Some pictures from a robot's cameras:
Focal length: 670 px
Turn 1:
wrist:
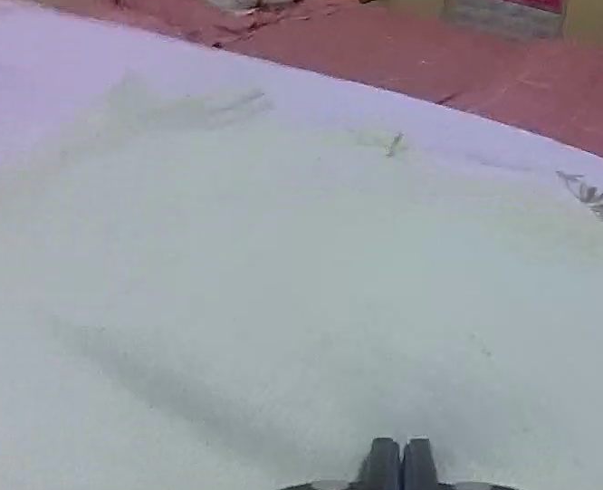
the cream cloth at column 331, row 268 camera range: 0.2 meters
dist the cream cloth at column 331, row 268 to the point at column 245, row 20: 1.6 meters
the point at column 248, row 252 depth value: 0.2 meters
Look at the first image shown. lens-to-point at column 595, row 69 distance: 1.5 meters
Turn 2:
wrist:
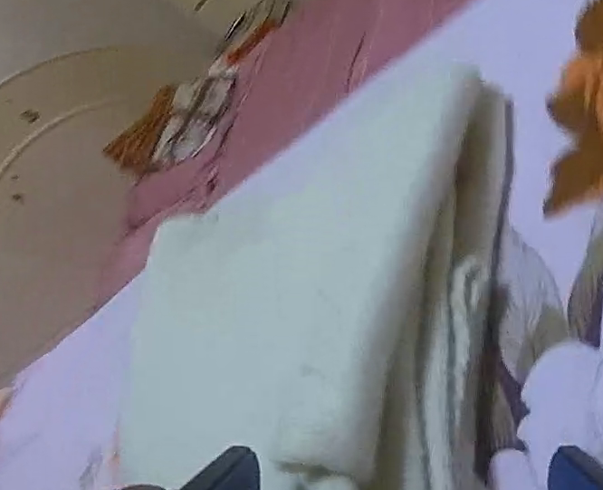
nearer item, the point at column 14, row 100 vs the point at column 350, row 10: the point at column 350, row 10
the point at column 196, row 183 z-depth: 1.7 meters
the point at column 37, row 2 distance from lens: 2.1 meters
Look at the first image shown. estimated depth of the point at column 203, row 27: 1.6 meters
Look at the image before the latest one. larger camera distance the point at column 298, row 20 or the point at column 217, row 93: the point at column 298, row 20
